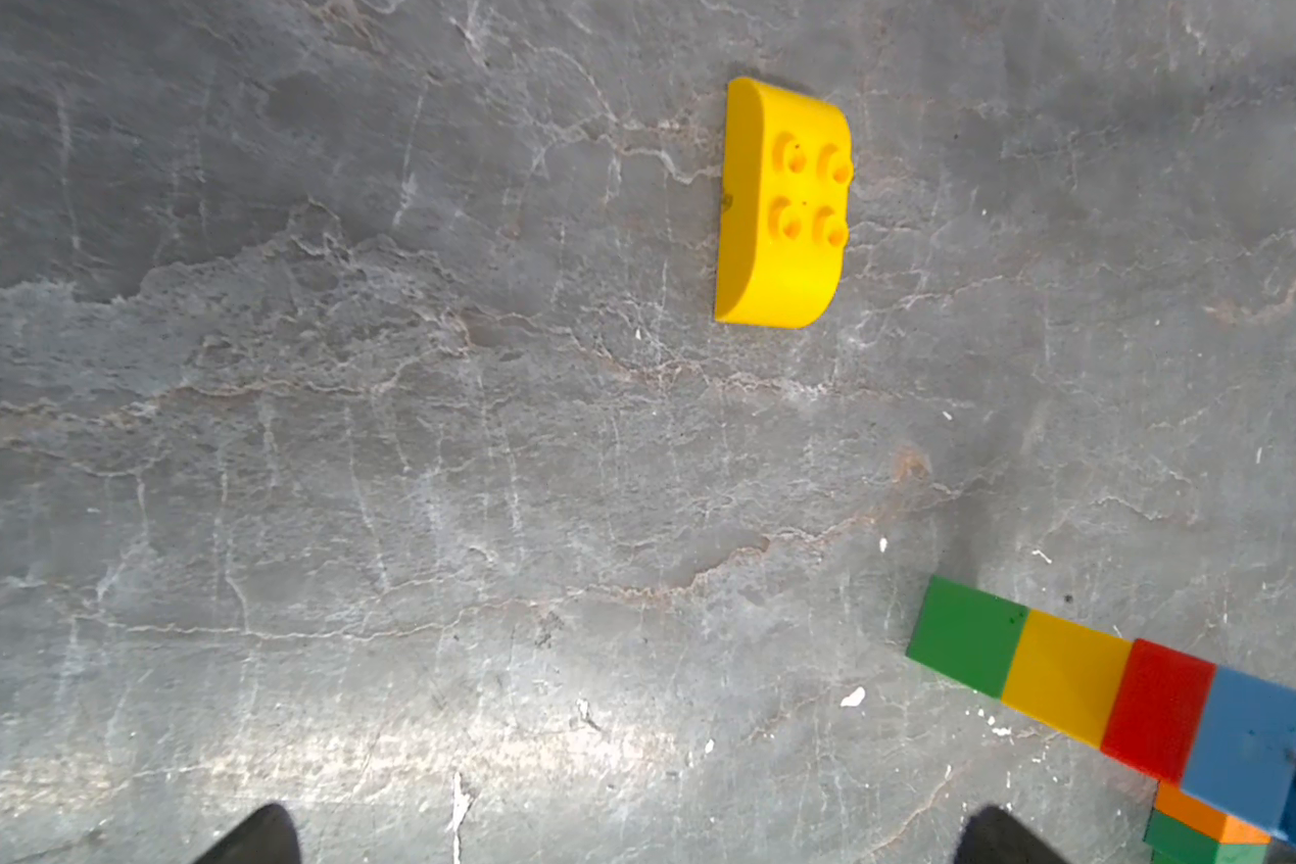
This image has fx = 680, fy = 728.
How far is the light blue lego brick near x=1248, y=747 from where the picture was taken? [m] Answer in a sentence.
The light blue lego brick near x=1248, y=747 has a depth from the camera of 0.167 metres.
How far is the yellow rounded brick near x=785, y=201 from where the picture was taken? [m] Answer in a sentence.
The yellow rounded brick near x=785, y=201 has a depth from the camera of 0.185 metres.
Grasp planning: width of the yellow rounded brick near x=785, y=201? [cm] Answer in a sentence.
The yellow rounded brick near x=785, y=201 is roughly 3.6 centimetres across.
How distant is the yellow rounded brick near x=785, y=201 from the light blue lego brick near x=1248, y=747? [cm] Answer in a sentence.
In the real scene, the light blue lego brick near x=1248, y=747 and the yellow rounded brick near x=785, y=201 are separated by 17.2 centimetres, point to point.
